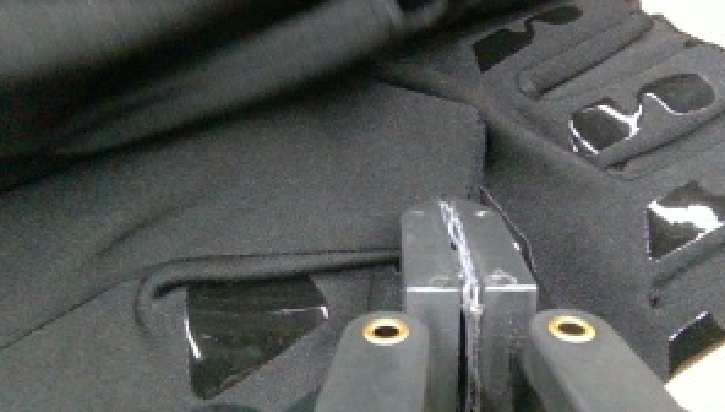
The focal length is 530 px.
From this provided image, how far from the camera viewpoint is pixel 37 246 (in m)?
0.15

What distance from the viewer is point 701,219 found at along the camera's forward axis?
0.12 m

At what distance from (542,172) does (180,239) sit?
0.322 ft

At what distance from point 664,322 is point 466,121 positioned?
0.07 metres

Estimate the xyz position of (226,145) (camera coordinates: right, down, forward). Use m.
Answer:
(-0.039, -0.017, 0.157)

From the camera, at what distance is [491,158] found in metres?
0.14

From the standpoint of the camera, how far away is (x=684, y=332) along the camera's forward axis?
0.10 metres

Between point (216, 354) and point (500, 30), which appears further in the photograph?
point (500, 30)

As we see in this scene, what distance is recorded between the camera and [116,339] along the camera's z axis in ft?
0.45

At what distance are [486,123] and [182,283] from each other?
0.303 feet

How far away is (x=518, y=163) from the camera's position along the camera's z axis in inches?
5.48

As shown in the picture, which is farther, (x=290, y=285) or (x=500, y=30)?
(x=500, y=30)

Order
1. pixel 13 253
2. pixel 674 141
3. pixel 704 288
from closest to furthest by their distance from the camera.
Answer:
pixel 704 288 → pixel 674 141 → pixel 13 253

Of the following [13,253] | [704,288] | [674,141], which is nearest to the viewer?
[704,288]

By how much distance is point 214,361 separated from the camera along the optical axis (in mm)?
121

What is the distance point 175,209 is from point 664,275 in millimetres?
126

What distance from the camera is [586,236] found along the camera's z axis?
122mm

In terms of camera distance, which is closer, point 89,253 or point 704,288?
point 704,288

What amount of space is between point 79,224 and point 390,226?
8.8cm

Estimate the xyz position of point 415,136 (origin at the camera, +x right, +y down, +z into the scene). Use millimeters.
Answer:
(15, -20, 153)

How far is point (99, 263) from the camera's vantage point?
0.495 ft

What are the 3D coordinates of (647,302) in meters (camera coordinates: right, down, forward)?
(0.062, 0.021, 0.110)

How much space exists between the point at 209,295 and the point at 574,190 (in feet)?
0.31
